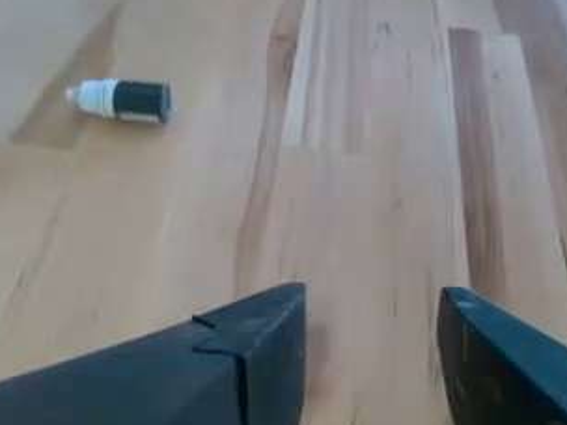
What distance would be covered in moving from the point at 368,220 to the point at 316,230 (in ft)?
0.079

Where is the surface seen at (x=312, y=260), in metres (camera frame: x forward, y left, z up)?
(0.254, -0.013, -0.020)

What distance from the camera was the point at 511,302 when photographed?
0.801 feet

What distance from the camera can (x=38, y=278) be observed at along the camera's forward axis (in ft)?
0.803

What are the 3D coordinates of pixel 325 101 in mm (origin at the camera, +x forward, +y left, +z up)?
(314, -22, 58)

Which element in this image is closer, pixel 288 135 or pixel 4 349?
pixel 4 349

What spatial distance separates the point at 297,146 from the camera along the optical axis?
29.4 cm

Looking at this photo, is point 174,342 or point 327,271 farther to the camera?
point 327,271

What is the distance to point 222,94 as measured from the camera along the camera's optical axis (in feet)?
1.029

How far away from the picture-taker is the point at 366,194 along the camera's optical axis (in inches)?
10.88

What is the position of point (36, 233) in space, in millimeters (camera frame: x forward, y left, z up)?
(258, 102, -9)

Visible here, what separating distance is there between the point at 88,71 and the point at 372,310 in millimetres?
194

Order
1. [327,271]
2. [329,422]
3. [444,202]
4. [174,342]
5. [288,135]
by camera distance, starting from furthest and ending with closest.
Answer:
1. [288,135]
2. [444,202]
3. [327,271]
4. [329,422]
5. [174,342]

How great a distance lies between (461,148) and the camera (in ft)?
0.974

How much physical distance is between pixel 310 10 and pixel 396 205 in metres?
0.152

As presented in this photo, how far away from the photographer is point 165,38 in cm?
33.9

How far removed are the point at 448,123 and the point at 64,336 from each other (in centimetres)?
20.5

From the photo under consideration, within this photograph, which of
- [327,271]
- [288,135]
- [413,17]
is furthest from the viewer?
[413,17]

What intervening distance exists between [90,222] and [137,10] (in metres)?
0.152

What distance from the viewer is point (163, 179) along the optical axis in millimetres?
277

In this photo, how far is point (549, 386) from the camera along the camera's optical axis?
6.6 centimetres

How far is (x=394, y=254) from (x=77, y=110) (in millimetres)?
169

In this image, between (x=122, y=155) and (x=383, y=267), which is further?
(x=122, y=155)
